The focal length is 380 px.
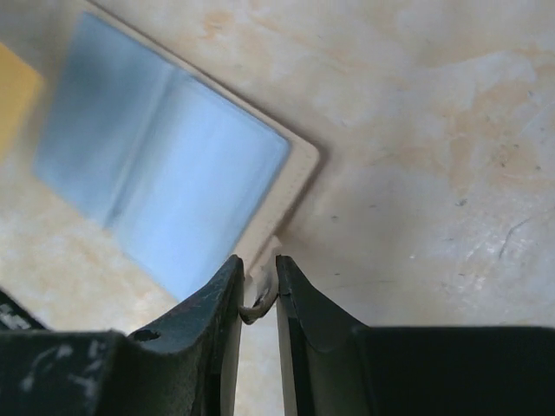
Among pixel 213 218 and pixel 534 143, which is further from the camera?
pixel 213 218

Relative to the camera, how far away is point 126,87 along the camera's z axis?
0.611 ft

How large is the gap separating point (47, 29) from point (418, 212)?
21.9 centimetres

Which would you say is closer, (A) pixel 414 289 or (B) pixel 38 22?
(A) pixel 414 289

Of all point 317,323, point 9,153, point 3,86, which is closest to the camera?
point 317,323

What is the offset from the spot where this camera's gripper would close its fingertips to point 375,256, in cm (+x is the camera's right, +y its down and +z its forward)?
(4.8, -0.1, 1.1)

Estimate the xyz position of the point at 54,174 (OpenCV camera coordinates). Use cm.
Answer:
(-13.1, -2.0, 21.7)

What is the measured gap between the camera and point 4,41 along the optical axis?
0.218 meters

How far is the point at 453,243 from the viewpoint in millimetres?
149

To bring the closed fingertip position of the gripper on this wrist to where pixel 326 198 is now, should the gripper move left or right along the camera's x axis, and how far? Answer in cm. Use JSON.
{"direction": "right", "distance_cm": 2.8}

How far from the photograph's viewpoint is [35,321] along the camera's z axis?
240 mm

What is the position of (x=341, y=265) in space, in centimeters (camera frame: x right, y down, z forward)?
(2.8, 2.5, 16.6)

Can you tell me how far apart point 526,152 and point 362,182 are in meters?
0.060

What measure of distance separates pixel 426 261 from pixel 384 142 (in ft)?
0.168

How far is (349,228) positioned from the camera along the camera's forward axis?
162 millimetres

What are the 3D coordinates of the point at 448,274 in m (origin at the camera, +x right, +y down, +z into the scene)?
(0.069, 0.027, 0.151)

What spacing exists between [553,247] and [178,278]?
0.163 metres

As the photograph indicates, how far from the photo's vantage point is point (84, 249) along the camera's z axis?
21.7 centimetres

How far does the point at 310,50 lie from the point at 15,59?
0.366 ft

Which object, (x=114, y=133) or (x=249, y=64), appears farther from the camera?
(x=114, y=133)

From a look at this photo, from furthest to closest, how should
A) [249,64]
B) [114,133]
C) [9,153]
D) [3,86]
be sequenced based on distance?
[9,153] > [114,133] > [249,64] > [3,86]

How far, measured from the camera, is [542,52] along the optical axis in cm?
13.2

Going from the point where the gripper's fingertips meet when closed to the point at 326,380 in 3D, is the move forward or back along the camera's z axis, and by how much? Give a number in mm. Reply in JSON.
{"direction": "back", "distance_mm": 101}

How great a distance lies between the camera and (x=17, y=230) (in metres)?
0.235

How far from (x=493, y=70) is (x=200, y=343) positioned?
139 mm

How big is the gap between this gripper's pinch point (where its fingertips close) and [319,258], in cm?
3.2

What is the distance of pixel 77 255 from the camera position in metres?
0.219
